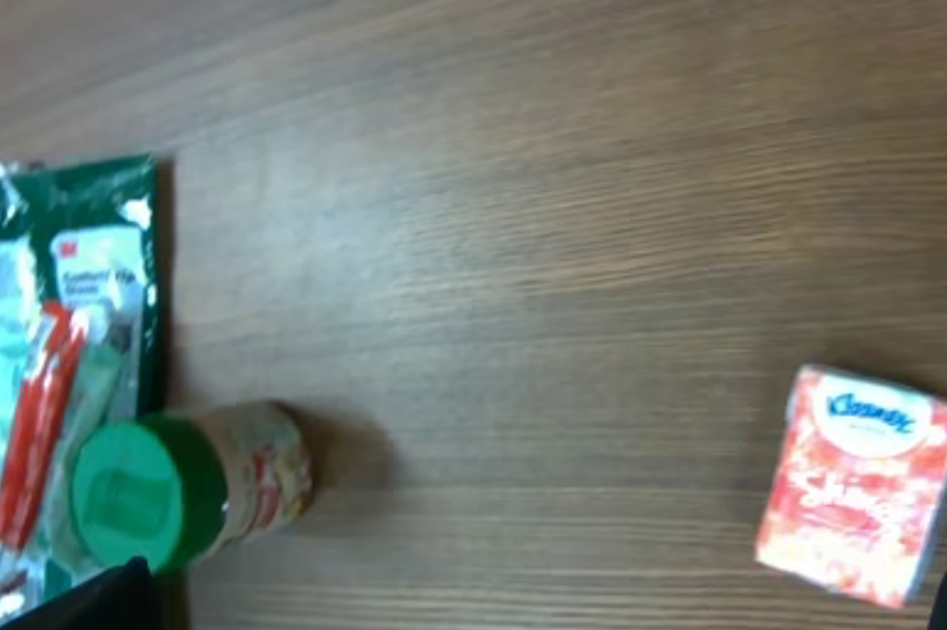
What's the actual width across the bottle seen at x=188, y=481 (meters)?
0.061 m
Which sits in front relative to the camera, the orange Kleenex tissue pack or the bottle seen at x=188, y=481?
the orange Kleenex tissue pack
